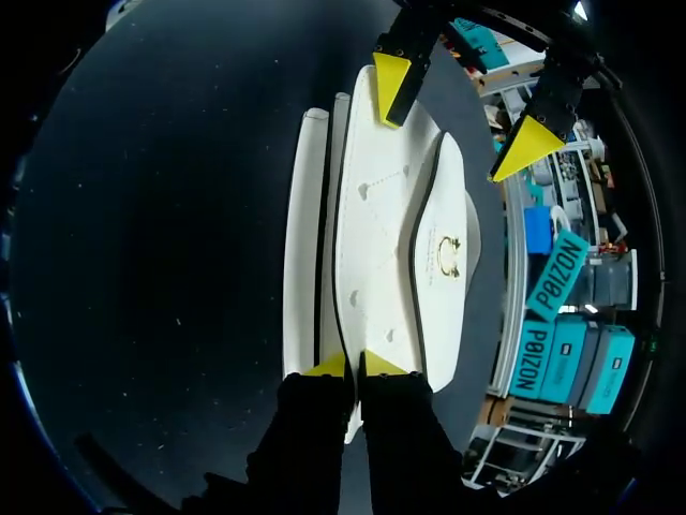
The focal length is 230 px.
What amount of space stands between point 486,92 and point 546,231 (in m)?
2.904

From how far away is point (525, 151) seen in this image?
72 millimetres

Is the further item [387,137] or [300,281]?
[300,281]

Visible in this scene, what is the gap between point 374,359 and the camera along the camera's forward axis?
0.096 metres

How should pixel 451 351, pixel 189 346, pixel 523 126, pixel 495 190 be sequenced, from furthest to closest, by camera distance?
pixel 495 190 → pixel 451 351 → pixel 189 346 → pixel 523 126

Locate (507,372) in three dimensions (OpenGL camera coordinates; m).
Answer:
(0.633, -0.443, -0.708)

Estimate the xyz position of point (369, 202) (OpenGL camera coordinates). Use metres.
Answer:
(0.007, 0.029, -0.101)

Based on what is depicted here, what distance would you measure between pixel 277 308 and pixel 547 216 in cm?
98.3

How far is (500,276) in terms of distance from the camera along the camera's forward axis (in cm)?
39.5

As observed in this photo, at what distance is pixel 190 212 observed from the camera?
9.2 cm

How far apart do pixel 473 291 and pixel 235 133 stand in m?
0.329

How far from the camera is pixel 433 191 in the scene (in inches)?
5.07

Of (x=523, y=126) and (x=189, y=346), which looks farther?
(x=189, y=346)

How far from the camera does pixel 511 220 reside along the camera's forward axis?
0.752 meters

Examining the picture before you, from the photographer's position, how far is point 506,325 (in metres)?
0.746

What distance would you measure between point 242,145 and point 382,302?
0.119m

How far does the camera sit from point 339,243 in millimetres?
92

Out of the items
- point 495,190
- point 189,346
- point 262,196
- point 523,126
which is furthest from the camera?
point 495,190

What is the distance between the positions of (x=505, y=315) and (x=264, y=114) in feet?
3.241

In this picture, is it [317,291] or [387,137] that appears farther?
[317,291]

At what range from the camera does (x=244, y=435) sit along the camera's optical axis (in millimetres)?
103

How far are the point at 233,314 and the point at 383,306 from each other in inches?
3.15

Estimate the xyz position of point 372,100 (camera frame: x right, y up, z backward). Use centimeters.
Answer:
(0.9, 8.6, -9.5)
